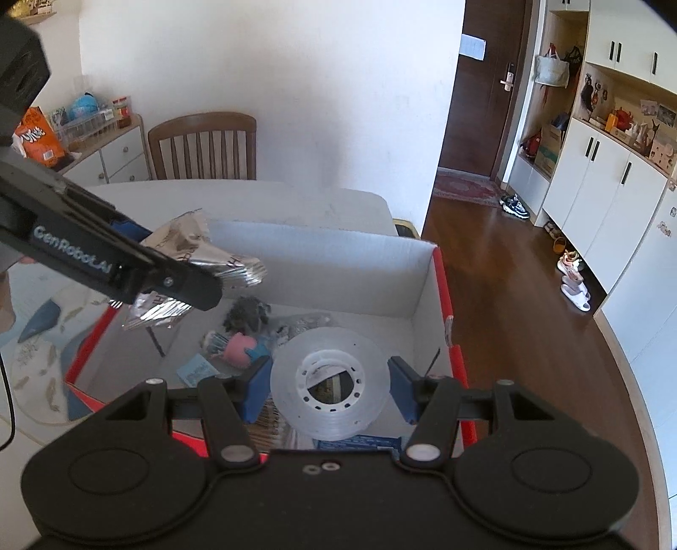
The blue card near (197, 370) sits 25 cm from the camera.
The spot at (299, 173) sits 123 cm from the camera.
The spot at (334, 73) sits 95 cm from the camera.
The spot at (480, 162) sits 244 cm from the camera.
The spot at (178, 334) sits 30 cm from the camera.
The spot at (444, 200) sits 223 cm from the camera.
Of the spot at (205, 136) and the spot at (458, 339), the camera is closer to the spot at (205, 136).
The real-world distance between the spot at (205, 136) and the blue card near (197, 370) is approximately 106 cm.
